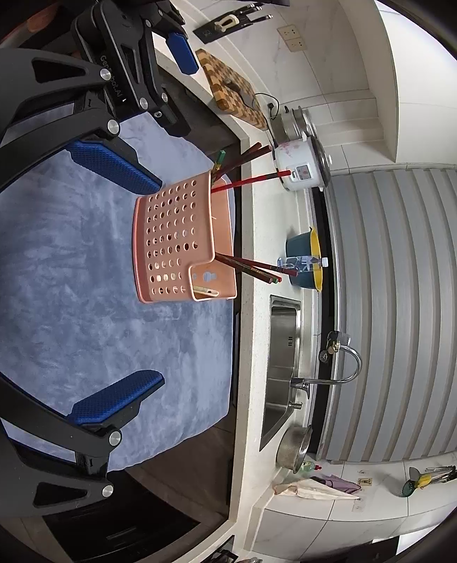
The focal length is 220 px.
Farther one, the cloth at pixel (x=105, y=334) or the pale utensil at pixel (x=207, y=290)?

the pale utensil

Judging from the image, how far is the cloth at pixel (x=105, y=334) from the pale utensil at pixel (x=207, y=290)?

171 millimetres

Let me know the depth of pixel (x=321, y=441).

898 millimetres

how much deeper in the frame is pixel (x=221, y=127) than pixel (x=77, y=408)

569 millimetres

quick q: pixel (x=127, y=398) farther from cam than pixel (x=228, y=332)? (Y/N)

N

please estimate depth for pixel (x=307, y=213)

1103 millimetres

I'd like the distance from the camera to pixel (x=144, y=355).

333 millimetres

